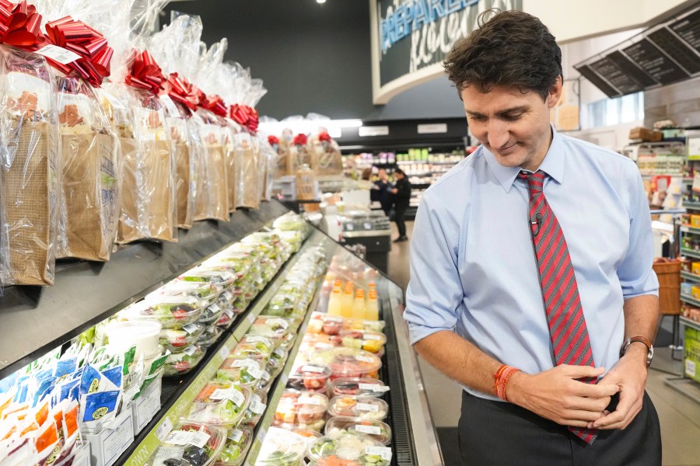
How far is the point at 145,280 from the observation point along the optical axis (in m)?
1.28

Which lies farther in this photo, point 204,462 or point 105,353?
point 204,462

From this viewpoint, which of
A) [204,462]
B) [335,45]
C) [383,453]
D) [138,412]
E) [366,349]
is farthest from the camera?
[335,45]

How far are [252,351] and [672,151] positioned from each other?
299 inches

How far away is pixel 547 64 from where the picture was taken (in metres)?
1.20

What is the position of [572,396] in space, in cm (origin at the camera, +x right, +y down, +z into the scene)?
(47, 34, 113)

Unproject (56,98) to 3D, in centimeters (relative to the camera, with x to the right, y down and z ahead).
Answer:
(-56, -26, 102)

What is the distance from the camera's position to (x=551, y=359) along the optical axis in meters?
1.29

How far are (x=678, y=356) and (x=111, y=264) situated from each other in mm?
5274

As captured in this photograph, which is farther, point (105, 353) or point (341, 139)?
point (341, 139)

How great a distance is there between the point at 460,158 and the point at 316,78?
16.6 ft

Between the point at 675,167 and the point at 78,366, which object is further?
the point at 675,167

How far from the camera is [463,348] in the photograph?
4.31 feet

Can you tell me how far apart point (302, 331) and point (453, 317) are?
63.7 inches

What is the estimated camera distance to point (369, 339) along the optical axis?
2982 millimetres

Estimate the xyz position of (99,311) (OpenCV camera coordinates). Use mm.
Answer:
(-488, 153, 1044)

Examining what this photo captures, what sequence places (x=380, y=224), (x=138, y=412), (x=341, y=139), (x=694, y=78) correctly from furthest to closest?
(x=341, y=139), (x=694, y=78), (x=380, y=224), (x=138, y=412)

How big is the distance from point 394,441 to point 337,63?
32.0 ft

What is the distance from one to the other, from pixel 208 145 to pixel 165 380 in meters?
0.91

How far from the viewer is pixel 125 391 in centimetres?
109

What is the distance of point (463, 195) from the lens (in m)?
1.38

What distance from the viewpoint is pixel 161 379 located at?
1.37 metres

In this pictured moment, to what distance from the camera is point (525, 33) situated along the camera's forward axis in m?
1.17
